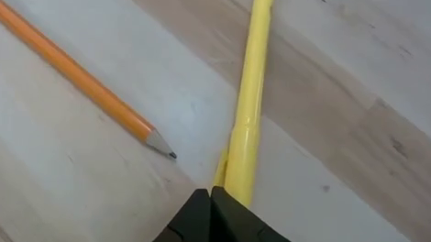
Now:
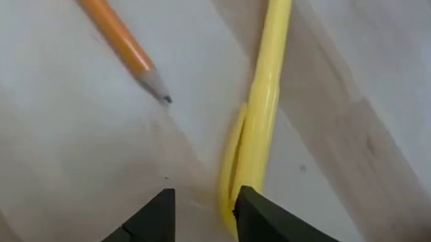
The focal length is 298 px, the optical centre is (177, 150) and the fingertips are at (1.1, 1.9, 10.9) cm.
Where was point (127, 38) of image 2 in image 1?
[129, 113]
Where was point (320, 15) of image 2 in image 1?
[306, 38]
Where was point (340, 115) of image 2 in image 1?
[355, 125]
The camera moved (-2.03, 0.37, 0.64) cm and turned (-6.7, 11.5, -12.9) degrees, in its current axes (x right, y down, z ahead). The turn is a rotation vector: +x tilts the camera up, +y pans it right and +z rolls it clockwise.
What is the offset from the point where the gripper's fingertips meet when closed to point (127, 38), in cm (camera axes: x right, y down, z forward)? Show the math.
Match in image 1: (129, 113)
Lens distortion: small
Corrected for the turn = (129, 113) rotated by (6.7, -11.5, 12.9) degrees = (78, 56)
Parallax in x = 78 - 127 = -49 px
Pixels from centre = 78 - 177 = -99 px
Depth = (focal length * move right - pixels from centre * move ahead) / parallax = (298 * (-2.03) - (-99) * 0.64) / (-49) = (-604.94 - (-63.36)) / (-49) = -541.58 / (-49) = 11.1 cm
Right of the camera = (x - centre x) * depth / focal length = (127 - 177) * 11.1 / 298 = -1.9 cm
Down from the camera = (y - centre y) * depth / focal length = (38 - 150) * 11.1 / 298 = -4.2 cm
Offset = (right, down, depth) - fingertips = (-1.9, -4.2, 11.1) - (1.1, 1.9, 10.9) = (-3.0, -6.1, 0.2) cm
Between the fingers? no
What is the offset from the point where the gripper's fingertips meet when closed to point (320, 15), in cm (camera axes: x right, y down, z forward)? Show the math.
Match in image 1: (306, 38)
Lens distortion: small
Corrected for the turn = (306, 38) rotated by (6.7, -11.5, 12.9) degrees = (269, 31)
Parallax in x = 269 - 320 = -51 px
Pixels from centre = 269 - 177 = 92 px
Depth = (focal length * move right - pixels from centre * move ahead) / parallax = (298 * (-2.03) - 92 * 0.64) / (-51) = (-604.94 - 58.88) / (-51) = -663.82 / (-51) = 13.0 cm
Right of the camera = (x - centre x) * depth / focal length = (320 - 177) * 13.0 / 298 = 6.2 cm
Down from the camera = (y - centre y) * depth / focal length = (15 - 150) * 13.0 / 298 = -5.9 cm
Offset = (right, down, depth) - fingertips = (6.2, -5.9, 13.0) - (1.1, 1.9, 10.9) = (5.1, -7.8, 2.1) cm
Between the fingers? no
